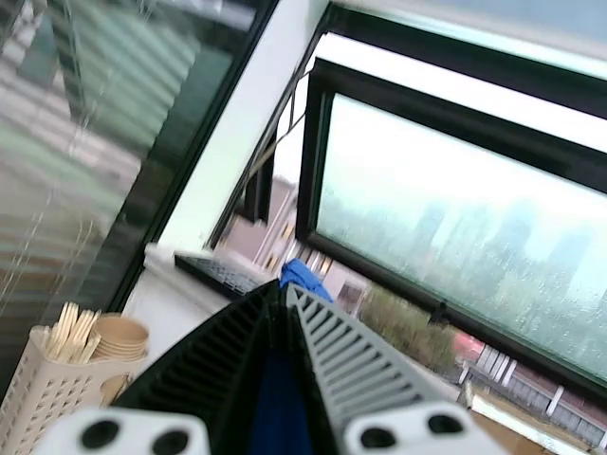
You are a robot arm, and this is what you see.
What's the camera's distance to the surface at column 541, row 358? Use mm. 806 mm.
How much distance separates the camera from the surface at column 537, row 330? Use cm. 81.8 cm.
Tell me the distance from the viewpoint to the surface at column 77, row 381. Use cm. 52.5 cm.
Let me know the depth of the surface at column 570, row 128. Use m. 0.649 m.
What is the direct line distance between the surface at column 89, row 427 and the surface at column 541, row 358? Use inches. 35.8 in.
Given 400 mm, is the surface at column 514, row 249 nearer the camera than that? No.
